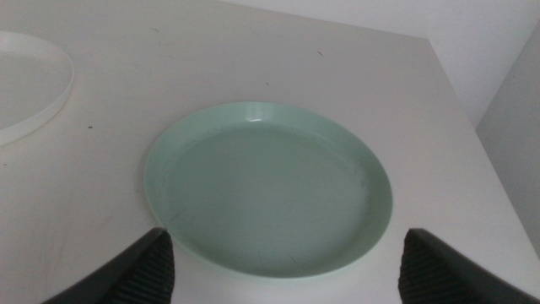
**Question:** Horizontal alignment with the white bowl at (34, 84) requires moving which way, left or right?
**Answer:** left

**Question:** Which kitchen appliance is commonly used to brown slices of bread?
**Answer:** A toaster

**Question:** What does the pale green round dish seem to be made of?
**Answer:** Probably plastic

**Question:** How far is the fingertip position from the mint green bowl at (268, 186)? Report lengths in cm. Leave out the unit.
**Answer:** 19.4

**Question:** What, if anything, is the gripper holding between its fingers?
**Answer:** Nothing

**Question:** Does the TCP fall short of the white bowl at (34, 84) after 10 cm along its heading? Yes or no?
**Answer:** Yes.

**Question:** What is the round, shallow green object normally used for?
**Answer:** It is normally used for serving or holding food.

